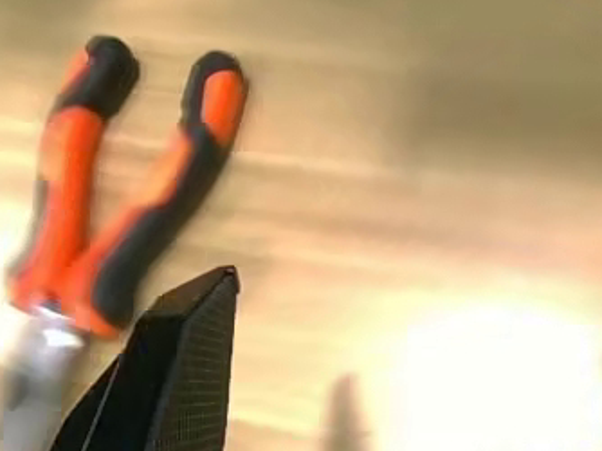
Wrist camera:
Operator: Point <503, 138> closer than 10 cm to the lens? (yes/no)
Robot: no
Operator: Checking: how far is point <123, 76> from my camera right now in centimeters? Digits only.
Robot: 26.4
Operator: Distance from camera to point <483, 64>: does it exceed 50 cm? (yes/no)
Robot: no
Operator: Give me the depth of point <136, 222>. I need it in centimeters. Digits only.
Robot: 23.5
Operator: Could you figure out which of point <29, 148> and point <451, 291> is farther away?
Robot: point <29, 148>
